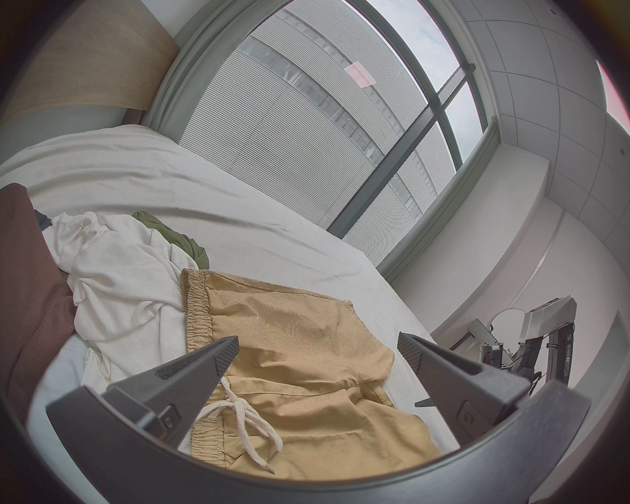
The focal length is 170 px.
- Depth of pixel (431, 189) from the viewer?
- 156.5 cm.
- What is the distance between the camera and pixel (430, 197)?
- 161.8 cm.
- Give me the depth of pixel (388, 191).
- 139.5 cm.
